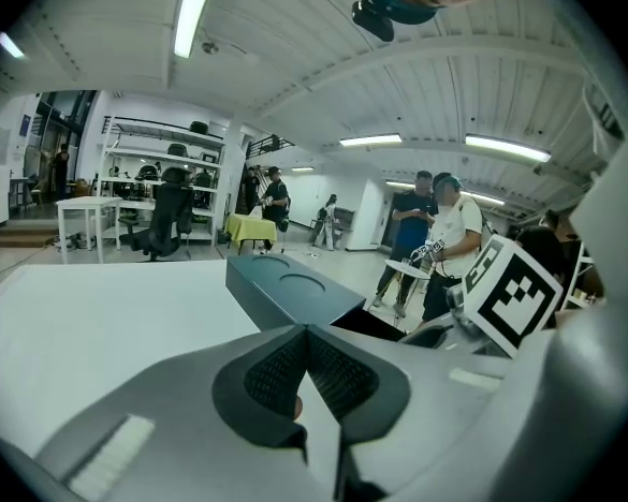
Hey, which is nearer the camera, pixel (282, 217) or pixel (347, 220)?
Between pixel (282, 217) and pixel (347, 220), the one more in the foreground is pixel (282, 217).
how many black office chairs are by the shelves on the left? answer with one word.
one
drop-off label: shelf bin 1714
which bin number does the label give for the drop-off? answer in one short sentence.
the label says bin 1714.
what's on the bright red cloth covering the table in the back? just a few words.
the cloth is yellow-green, not red
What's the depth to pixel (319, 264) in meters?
Pixel (319, 264) appears at a camera distance of 3.30 m.
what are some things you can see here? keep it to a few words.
office chair, shelves, white tables, people, ceiling lights
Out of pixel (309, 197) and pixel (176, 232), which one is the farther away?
Between pixel (309, 197) and pixel (176, 232), the greater distance from the camera belongs to pixel (309, 197).
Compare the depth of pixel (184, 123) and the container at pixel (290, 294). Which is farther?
Of the two, pixel (184, 123) and the container at pixel (290, 294), the farther is pixel (184, 123).
